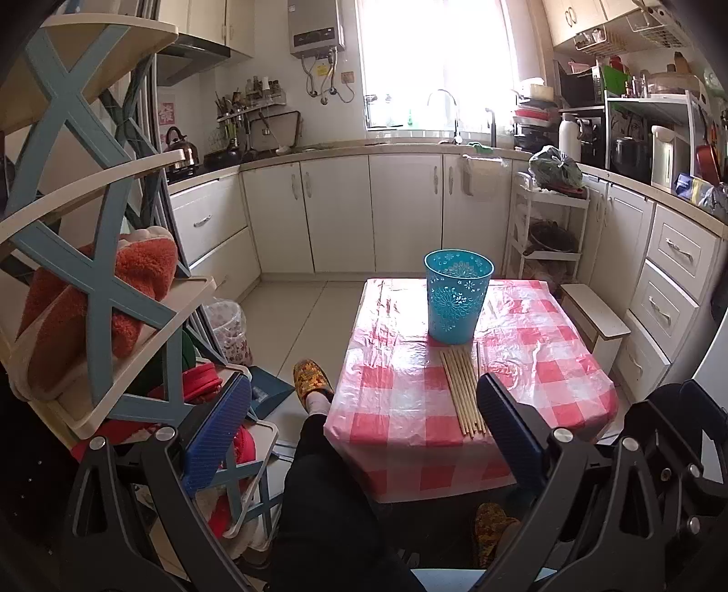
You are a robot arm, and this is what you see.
Who is nearer to the camera, point (x=301, y=239) or point (x=339, y=514)?
Point (x=339, y=514).
Who is nearer to the camera, the person wore black trousers @ (x=328, y=510) or point (x=296, y=243)?
The person wore black trousers @ (x=328, y=510).
Who is nearer to the camera, point (x=222, y=91) or point (x=285, y=339)?
Point (x=285, y=339).
Who is nearer to the camera, point (x=289, y=183) or point (x=334, y=517)?
Point (x=334, y=517).
What's the length of the vector from the person wore black trousers @ (x=328, y=510) to point (x=296, y=243), in centimeters?
148 cm.
Report the point-to-point distance between point (x=289, y=183) and point (x=285, y=339). Measure in centimeters.
83 cm.
